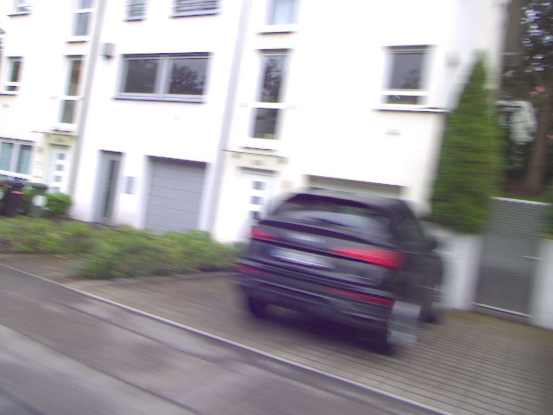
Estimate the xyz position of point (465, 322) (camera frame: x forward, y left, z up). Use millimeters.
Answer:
(8707, -3059, -1802)

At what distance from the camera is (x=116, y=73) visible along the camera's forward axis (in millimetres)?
14403

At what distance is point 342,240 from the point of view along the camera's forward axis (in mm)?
4966

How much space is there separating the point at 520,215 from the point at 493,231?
516mm

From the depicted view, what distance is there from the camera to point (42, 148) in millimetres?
15663

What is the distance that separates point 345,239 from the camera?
4.99 meters

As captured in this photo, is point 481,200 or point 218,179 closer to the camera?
point 481,200

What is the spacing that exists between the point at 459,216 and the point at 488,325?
2.01m

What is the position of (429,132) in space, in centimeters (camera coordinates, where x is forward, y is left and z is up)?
(1049, -305, 146)

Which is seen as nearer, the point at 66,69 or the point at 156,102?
the point at 156,102

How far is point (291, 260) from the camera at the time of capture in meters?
5.09

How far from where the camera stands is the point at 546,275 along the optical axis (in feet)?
31.2

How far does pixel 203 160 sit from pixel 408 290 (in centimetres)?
836

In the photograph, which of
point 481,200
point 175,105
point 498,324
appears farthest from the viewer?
point 175,105

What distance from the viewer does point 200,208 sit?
13.2m

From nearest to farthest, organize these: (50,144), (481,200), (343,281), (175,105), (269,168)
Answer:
(343,281) → (481,200) → (269,168) → (175,105) → (50,144)

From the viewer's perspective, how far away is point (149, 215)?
1395 centimetres

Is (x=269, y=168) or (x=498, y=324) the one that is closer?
(x=498, y=324)

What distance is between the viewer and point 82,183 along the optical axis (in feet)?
48.3

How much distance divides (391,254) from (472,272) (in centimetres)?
560

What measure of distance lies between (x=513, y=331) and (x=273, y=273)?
5.13 metres

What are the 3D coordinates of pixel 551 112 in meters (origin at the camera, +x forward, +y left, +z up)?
(26.38, -13.45, 4.57)

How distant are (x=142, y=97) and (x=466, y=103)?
856 cm
